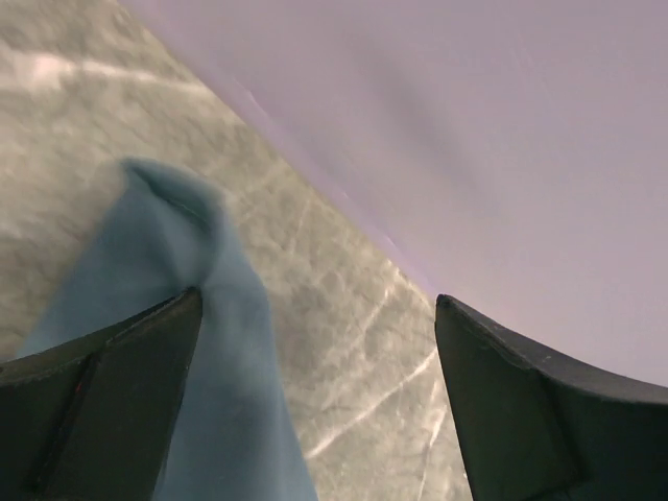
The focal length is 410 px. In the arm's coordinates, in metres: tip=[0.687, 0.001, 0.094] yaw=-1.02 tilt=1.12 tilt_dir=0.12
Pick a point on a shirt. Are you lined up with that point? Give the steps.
Shirt: at (157, 271)
Spot straight below the gripper: (235, 296)
Offset right in the image ≈ -0.037 m
Offset up in the image ≈ 0.010 m
Image right, in the arm's axes = (cos(yaw), sin(yaw)) = (cos(-1.02), sin(-1.02)) = (0.523, -0.852)
Image up, in the arm's axes = (-sin(yaw), cos(yaw)) = (0.852, 0.523)
Move = offset right × image right + offset up × image up = -0.037 × (0.523, -0.852) + 0.010 × (0.852, 0.523) = (-0.011, 0.037) m
Target = tip + move = (0.687, 0.001) + (-0.011, 0.037) = (0.676, 0.038) m
Distance to move = √((-0.011)² + 0.037²) = 0.039 m
Lined up (within 0.02 m)? 0.039 ≥ 0.02, so no
